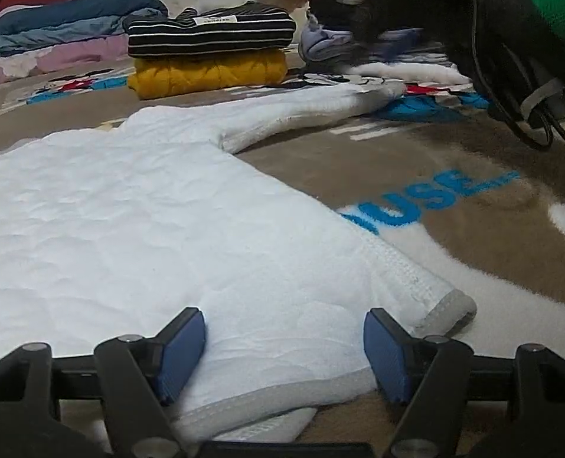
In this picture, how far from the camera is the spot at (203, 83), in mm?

490

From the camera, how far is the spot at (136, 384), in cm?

8.2

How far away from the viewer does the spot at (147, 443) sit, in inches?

2.4

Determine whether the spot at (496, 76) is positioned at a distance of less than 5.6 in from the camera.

no

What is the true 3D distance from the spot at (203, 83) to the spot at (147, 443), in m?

0.480

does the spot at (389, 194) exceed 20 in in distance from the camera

no

